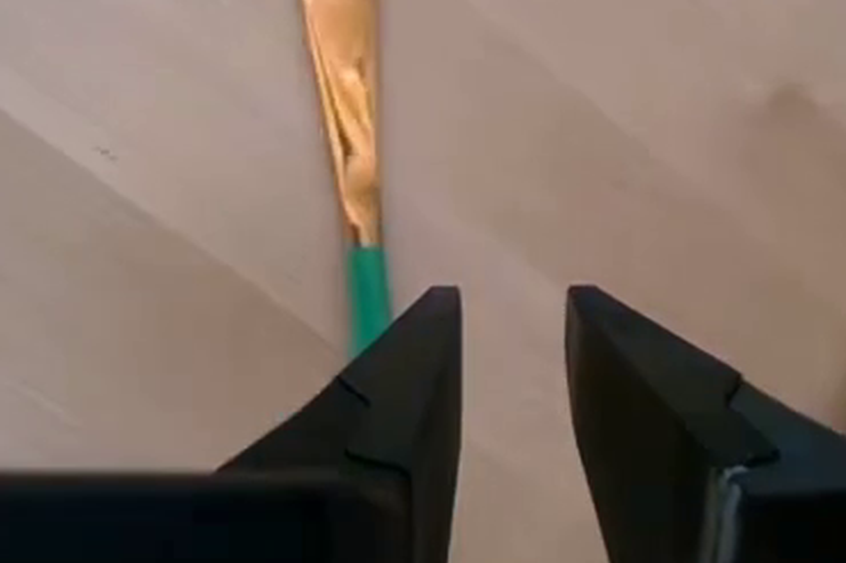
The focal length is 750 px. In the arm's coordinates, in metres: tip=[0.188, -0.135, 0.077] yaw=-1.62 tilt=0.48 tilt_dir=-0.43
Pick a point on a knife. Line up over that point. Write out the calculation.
Knife: at (334, 42)
Going straight down, the gripper lands at: (417, 295)
Error right in the image: about -0.023 m
Error up in the image: about 0.066 m
Image right, in the arm's axes = (cos(yaw), sin(yaw)) = (cos(-1.62), sin(-1.62)) = (-0.049, -0.999)
Image up, in the arm's axes = (-sin(yaw), cos(yaw)) = (0.999, -0.049)
Move = error right * image right + error up * image up = -0.023 * (-0.049, -0.999) + 0.066 * (0.999, -0.049) = (0.067, 0.020) m
Goal = tip + move = (0.188, -0.135) + (0.067, 0.020) = (0.255, -0.115) m
Length of the move = sqrt(0.067^2 + 0.020^2) = 0.070 m
Already lined up (within 0.02 m)? 0.070 >= 0.02, so no
